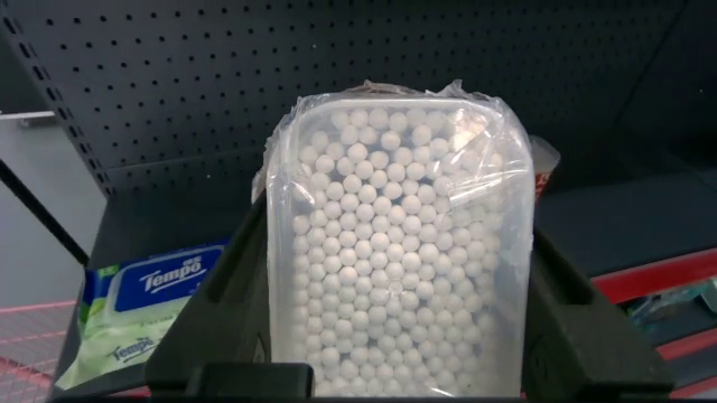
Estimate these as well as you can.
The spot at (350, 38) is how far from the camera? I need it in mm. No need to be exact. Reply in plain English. Looks like 473 mm.
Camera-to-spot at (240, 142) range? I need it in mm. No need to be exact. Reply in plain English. 526 mm.
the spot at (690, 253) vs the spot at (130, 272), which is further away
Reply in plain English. The spot at (690, 253), by depth.
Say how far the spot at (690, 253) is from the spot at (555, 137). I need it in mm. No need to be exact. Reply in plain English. About 268 mm, straight-line.
